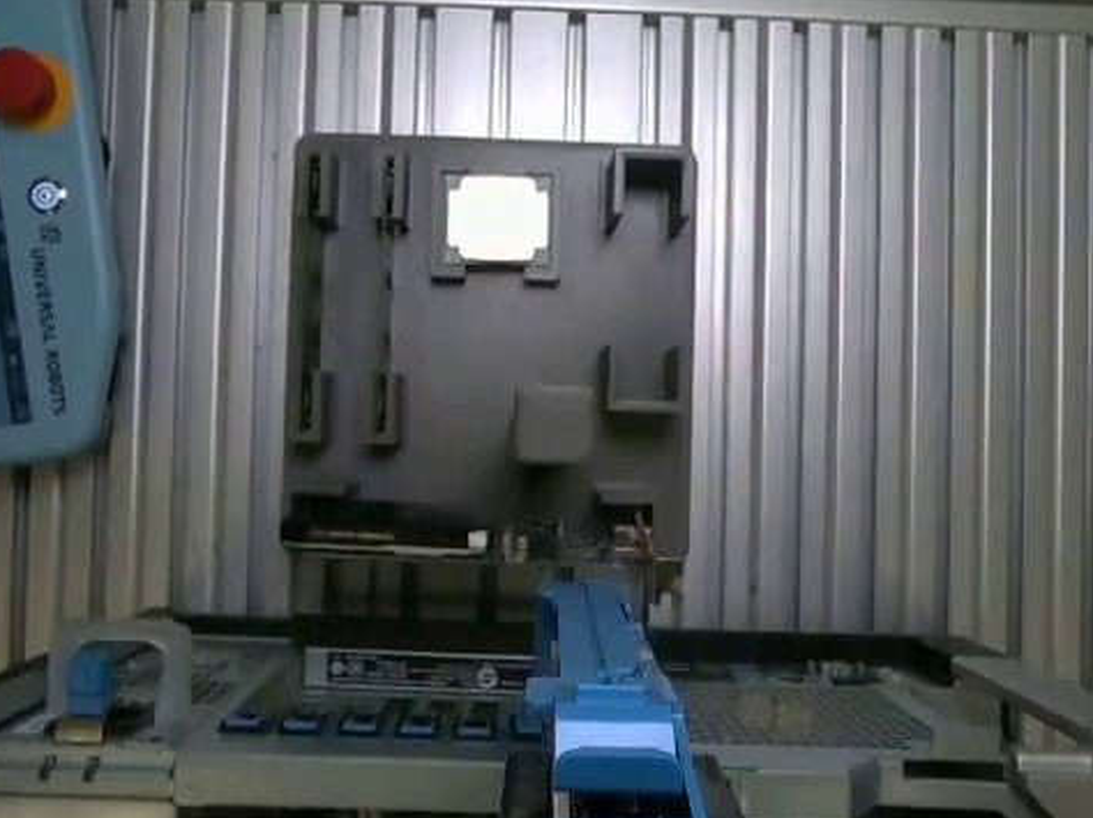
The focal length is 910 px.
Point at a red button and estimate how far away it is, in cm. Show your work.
Pixel: (17, 84)
Edges: (18, 49), (18, 123)
Span in the image = 123 − 49 = 74 px
Physical span ≈ 3.2 cm
Distance from the camera = focal length × physical span / span in the image = 910 × 3.2 / 74 = 39.4 cm
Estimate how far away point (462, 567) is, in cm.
45.9
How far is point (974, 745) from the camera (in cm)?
32.0
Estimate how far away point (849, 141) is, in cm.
47.5
